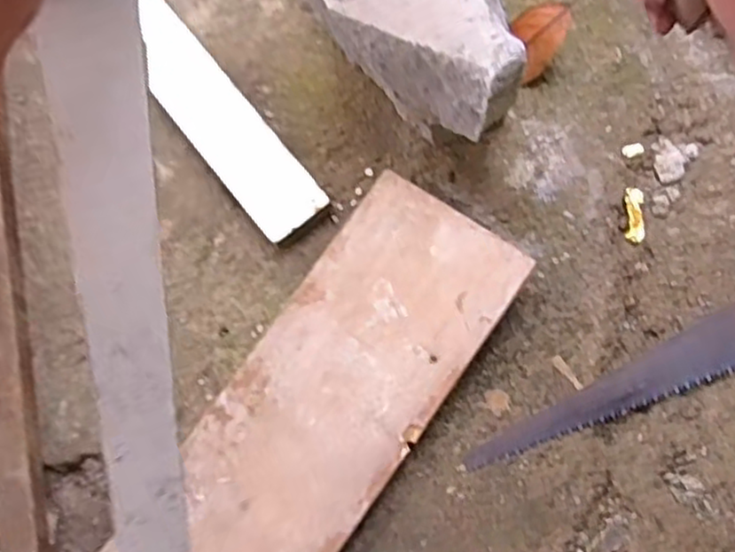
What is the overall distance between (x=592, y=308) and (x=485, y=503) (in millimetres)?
204

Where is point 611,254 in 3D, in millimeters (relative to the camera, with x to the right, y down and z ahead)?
(234, -21, 652)

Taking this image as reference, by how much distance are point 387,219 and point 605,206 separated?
210 millimetres

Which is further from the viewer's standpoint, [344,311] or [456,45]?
[344,311]

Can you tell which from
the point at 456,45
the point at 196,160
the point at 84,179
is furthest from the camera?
the point at 196,160

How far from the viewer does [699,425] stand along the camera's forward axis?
1.955ft

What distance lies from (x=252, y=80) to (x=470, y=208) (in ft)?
0.859

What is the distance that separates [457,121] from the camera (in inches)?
23.66

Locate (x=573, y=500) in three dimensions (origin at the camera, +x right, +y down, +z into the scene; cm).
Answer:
(18.2, 19.8, 59.2)

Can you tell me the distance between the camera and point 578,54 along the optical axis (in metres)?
0.714

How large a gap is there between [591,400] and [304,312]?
27.3 cm

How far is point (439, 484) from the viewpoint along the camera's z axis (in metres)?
0.616

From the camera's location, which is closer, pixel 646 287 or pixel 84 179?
pixel 84 179

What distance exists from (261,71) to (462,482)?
45.7cm

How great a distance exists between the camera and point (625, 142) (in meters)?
0.676

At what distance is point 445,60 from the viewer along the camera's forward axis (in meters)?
0.567

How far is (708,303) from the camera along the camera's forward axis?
62.5 cm

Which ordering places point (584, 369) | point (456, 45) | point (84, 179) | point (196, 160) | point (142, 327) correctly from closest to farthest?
1. point (84, 179)
2. point (142, 327)
3. point (456, 45)
4. point (584, 369)
5. point (196, 160)

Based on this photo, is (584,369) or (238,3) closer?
(584,369)

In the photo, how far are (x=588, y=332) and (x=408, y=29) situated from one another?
30.3cm

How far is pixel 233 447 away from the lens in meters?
0.648

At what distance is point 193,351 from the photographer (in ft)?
2.286

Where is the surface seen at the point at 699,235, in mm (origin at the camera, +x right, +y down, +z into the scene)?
(318, -39, 641)
